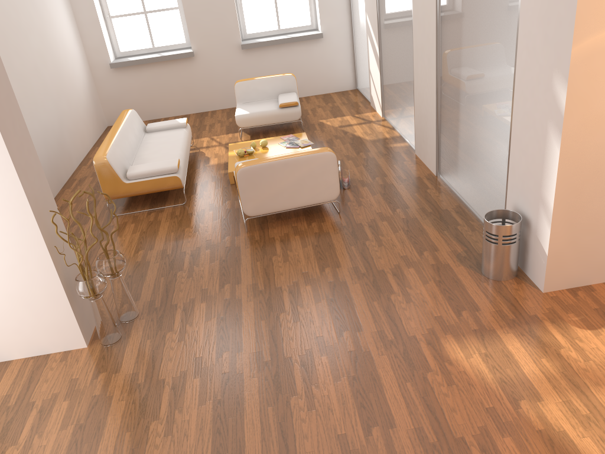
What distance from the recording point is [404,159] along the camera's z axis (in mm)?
5958

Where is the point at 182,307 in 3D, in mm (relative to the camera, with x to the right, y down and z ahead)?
(-902, 601, 3931)

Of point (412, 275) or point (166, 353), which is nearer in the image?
point (166, 353)

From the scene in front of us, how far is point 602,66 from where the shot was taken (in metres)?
2.88

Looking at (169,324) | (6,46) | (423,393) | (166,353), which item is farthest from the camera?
(6,46)

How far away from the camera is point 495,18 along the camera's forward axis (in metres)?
3.65

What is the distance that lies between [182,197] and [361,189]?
1.97m

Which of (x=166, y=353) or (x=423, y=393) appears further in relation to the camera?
(x=166, y=353)

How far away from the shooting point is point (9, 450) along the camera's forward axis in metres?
2.92

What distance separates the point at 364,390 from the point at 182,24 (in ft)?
24.2

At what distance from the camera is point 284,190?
4.70 m

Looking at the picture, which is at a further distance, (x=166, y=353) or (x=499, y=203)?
(x=499, y=203)

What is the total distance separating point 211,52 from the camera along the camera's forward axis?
8.50 meters

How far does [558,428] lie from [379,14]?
5.58 m

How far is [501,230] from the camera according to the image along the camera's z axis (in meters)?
3.55

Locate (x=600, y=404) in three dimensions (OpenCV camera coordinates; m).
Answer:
(1.54, 0.92, 2.71)

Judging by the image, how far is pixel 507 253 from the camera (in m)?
3.63

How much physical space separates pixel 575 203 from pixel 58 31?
693 cm

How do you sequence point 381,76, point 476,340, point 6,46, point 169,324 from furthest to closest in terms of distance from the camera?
1. point 381,76
2. point 6,46
3. point 169,324
4. point 476,340

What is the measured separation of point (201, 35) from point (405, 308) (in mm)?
6407

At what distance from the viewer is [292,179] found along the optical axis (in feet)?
15.3

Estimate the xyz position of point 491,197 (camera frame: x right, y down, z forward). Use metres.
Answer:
(1.52, -0.23, 4.20)

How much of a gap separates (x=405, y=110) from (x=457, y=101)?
1730 mm
